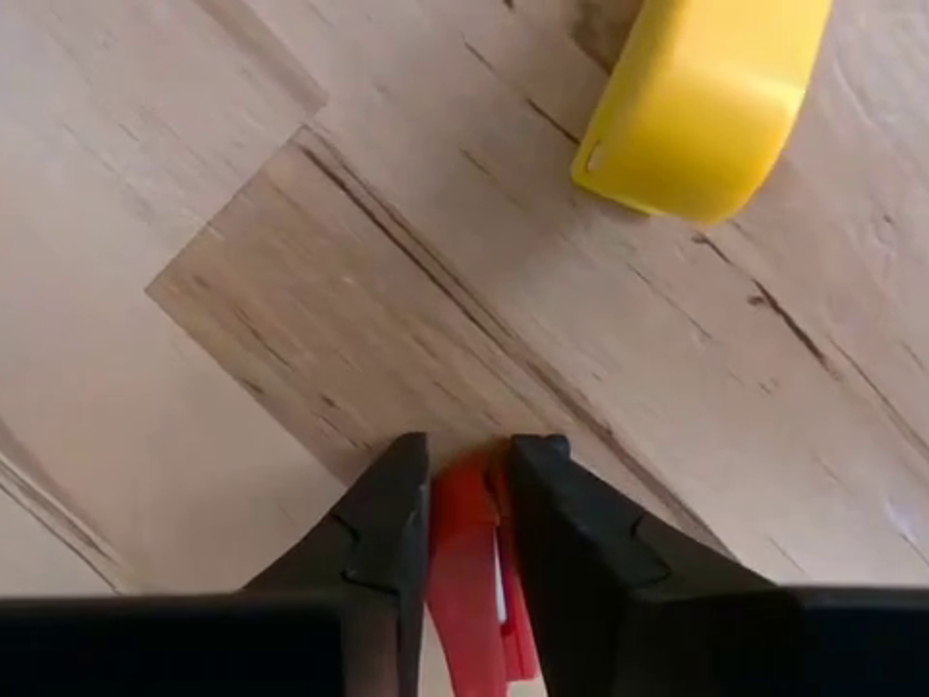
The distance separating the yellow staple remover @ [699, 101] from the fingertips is 6.4 cm.
